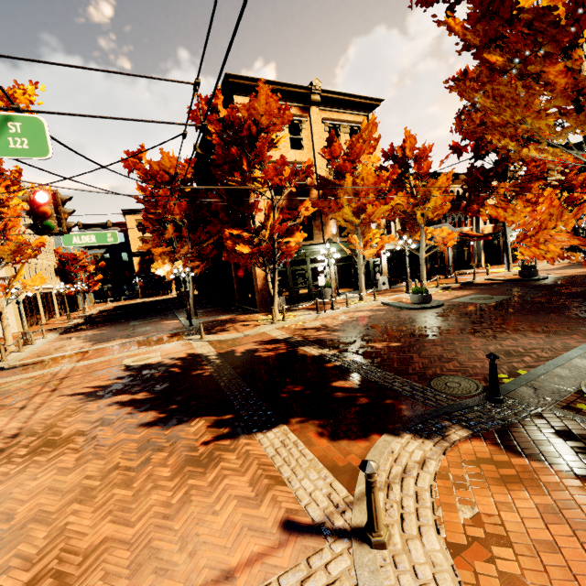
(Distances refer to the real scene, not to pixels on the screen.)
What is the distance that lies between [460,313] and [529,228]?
9260 millimetres

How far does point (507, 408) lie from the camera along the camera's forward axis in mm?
4977

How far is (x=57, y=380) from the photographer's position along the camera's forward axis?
1023 centimetres

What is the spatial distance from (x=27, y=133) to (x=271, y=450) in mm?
5349

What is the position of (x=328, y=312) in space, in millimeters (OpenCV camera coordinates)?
(1886, 1053, 15680)

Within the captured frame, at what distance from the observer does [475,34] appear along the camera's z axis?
4816 mm

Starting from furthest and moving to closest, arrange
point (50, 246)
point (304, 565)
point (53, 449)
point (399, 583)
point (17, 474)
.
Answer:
point (50, 246)
point (53, 449)
point (17, 474)
point (304, 565)
point (399, 583)

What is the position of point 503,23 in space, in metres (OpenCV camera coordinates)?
(3.08, -3.95, 4.29)

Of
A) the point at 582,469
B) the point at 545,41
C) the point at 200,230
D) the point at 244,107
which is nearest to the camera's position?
the point at 582,469

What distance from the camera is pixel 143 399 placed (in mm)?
7641

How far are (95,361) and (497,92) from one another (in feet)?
49.3

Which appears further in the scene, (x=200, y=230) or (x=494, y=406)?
(x=200, y=230)

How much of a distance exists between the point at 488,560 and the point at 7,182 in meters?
23.0

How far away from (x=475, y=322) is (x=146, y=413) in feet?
36.4

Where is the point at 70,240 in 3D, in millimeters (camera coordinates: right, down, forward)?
(-7850, -1861, 10359)

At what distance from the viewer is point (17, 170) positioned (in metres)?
15.7

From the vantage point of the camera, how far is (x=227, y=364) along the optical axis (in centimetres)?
957

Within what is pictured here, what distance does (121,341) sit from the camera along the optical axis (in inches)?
623

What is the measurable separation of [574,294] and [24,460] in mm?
19904

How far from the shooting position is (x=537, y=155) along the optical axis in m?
5.48

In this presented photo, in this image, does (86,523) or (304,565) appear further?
(86,523)

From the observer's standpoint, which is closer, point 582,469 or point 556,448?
point 582,469

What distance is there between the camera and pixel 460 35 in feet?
16.6
